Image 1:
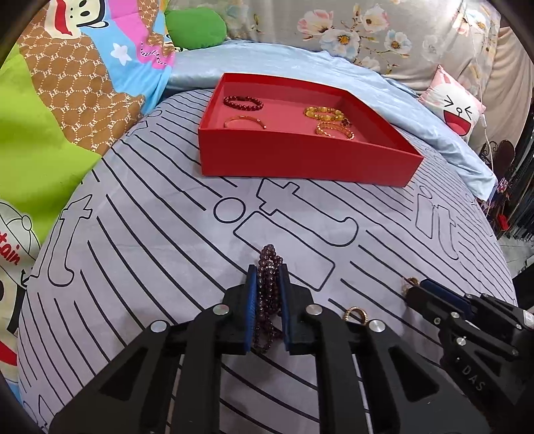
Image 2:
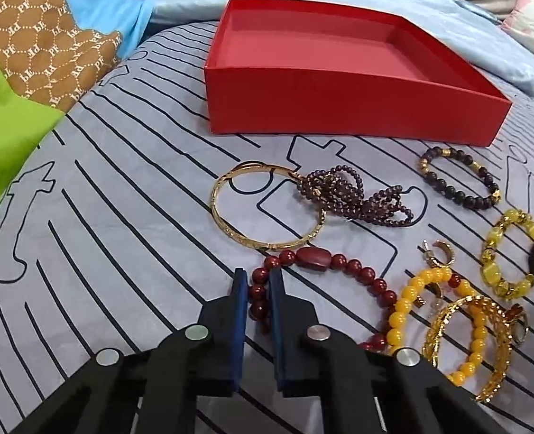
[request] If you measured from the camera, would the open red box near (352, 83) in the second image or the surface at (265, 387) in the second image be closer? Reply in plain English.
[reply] From the camera's viewpoint, the closer of the open red box near (352, 83) in the second image and the surface at (265, 387) in the second image is the surface at (265, 387) in the second image.
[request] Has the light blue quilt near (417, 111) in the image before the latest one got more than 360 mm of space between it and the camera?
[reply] yep
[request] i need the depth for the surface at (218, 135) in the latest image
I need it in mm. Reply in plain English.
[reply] The camera is separated from the surface at (218, 135) in the latest image by 190 mm.
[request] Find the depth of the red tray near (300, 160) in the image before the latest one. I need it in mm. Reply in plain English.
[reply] The depth of the red tray near (300, 160) in the image before the latest one is 176 mm.
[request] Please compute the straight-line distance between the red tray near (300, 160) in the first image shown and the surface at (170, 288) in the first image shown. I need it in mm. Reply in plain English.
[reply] Measured point to point, the red tray near (300, 160) in the first image shown and the surface at (170, 288) in the first image shown are 145 mm apart.
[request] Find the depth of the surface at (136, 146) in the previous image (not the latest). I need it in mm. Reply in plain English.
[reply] The distance between the camera and the surface at (136, 146) in the previous image (not the latest) comes out to 201 mm.
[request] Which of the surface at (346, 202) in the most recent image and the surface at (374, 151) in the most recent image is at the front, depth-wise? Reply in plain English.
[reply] Checking the surface at (346, 202) in the most recent image against the surface at (374, 151) in the most recent image, the one with less depth is the surface at (346, 202) in the most recent image.
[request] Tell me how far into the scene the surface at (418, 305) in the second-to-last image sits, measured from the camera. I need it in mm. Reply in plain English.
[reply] In camera coordinates, the surface at (418, 305) in the second-to-last image has a depth of 114 mm.
